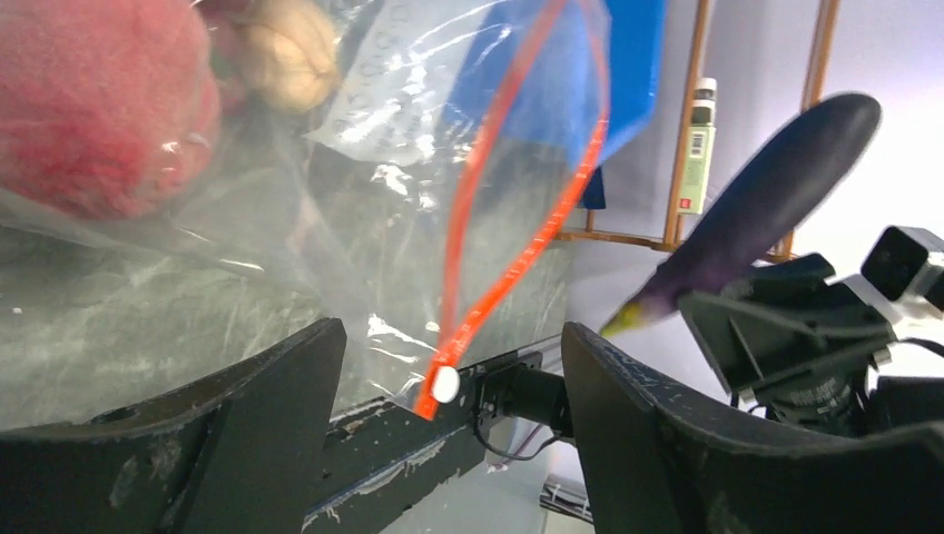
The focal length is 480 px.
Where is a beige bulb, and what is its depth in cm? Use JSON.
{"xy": [286, 28], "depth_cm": 19.4}
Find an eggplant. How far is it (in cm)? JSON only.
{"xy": [785, 183], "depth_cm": 26.3}
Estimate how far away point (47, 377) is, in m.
0.179
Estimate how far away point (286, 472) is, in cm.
11.3
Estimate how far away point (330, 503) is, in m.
0.330
